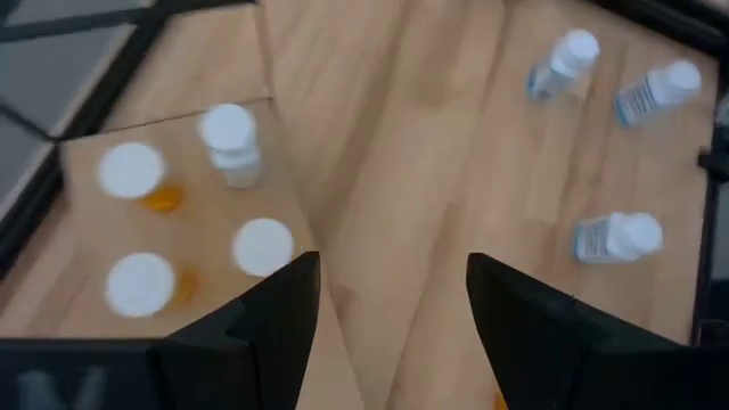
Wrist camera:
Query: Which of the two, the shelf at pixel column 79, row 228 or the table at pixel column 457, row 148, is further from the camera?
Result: the table
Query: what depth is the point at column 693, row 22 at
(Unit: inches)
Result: around 22 inches
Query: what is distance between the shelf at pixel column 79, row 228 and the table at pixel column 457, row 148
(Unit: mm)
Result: around 400 millimeters
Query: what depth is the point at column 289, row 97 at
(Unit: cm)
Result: around 43 centimeters
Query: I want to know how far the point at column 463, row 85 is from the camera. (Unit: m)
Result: around 0.48 meters
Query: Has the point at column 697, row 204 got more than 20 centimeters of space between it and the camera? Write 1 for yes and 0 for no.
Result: 1
